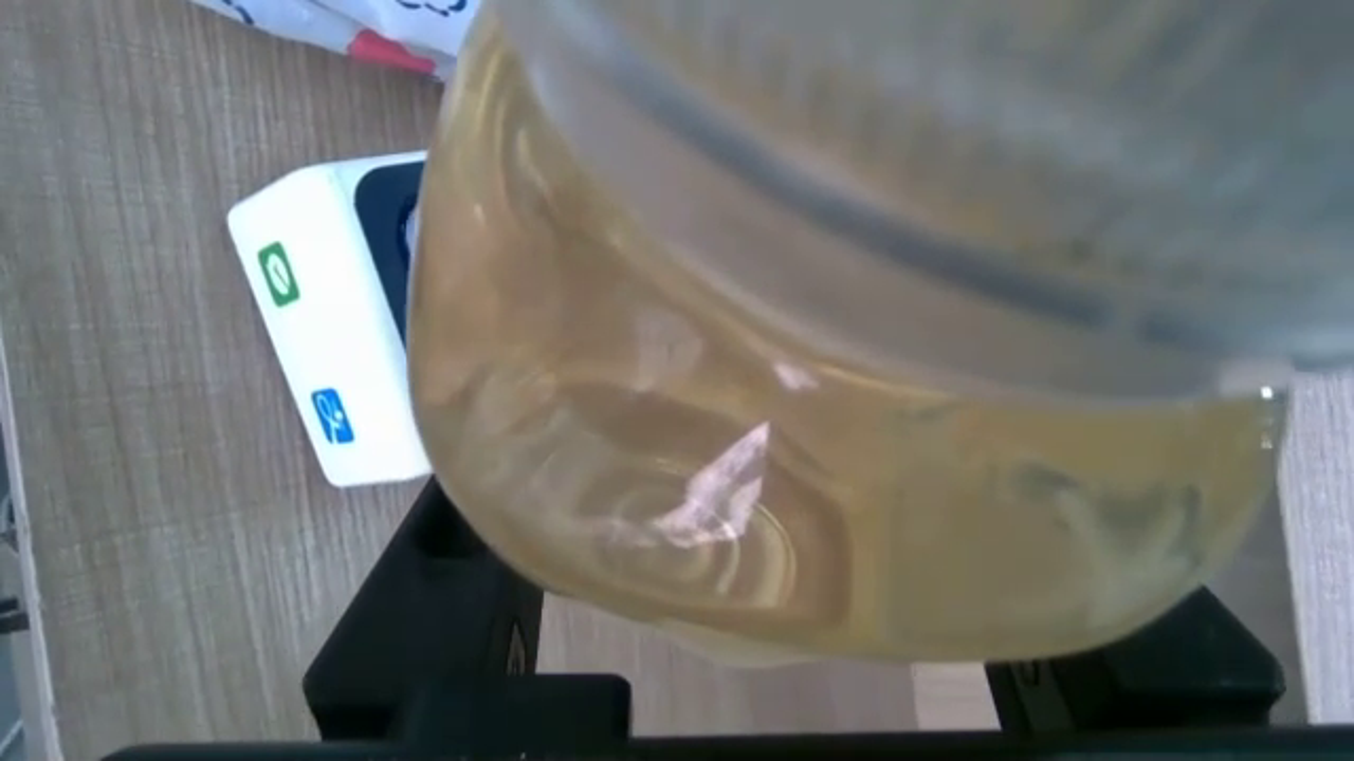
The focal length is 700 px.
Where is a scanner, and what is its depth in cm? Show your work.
Pixel: (318, 339)
Endpoints: (325, 162), (329, 481)
Apparent size = √((329 − 325)² + (481 − 162)²) = 319 px
Real size ≈ 9.8 cm
Distance from the camera = focal length × real size ÷ apparent size = 700 × 9.8 ÷ 319 = 21.5 cm
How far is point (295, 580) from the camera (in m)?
0.220
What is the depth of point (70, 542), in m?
0.181
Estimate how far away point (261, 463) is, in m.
0.215
